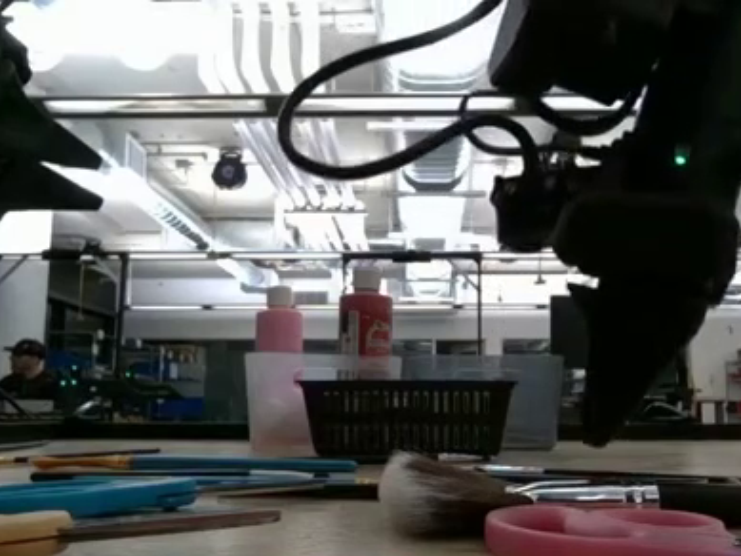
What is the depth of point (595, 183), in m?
0.292
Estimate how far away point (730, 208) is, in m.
0.282
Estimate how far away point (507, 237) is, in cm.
30.8
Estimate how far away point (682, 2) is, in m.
0.276
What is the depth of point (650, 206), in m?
0.220
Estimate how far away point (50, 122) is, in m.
0.428
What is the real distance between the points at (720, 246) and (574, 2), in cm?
12.3
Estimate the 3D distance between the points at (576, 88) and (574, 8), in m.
0.037
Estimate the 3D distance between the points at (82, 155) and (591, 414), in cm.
38.7
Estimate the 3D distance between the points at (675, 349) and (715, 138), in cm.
9.5
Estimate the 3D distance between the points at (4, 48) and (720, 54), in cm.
47.4
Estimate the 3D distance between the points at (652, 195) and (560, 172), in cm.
4.2
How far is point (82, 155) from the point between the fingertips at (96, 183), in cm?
3.8
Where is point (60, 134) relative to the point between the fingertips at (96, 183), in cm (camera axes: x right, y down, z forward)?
-0.3, -2.3, -4.3
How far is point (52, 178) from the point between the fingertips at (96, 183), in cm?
5.2
